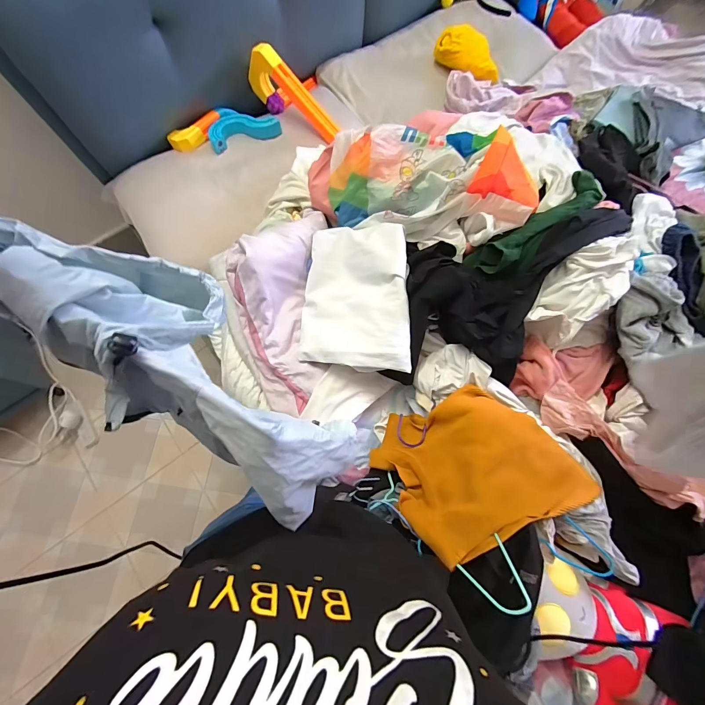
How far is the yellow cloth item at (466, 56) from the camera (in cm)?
102.3
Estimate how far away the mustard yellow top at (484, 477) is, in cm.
62.7
